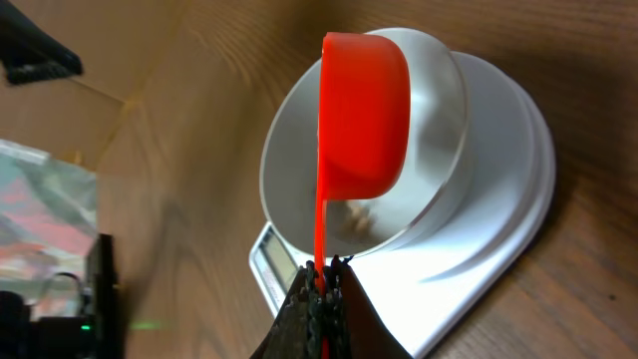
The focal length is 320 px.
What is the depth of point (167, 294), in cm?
39.4
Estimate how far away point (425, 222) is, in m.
0.13
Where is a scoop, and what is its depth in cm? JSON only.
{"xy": [364, 91], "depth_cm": 9.9}
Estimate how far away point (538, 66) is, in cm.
19.1
